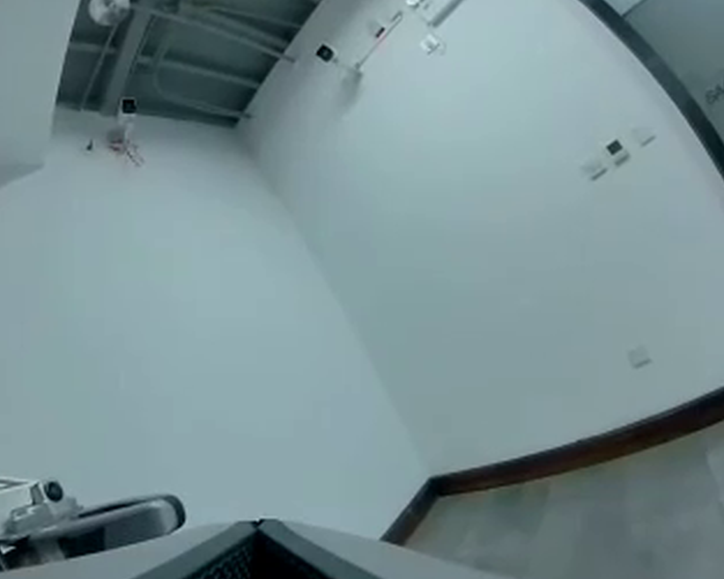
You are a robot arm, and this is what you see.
sensor-to-point (530,501) distance - 1.64 m
point (338,404) depth value - 1.98 m
direct distance point (163,52)–point (392,107) - 1.51 m
point (163,52) depth estimate - 1.89 m
3D dist point (338,404) to point (285,84) - 2.38 m
lens-to-point (392,107) distance - 2.17 m
point (285,84) depth beyond point (519,448) - 0.65 m
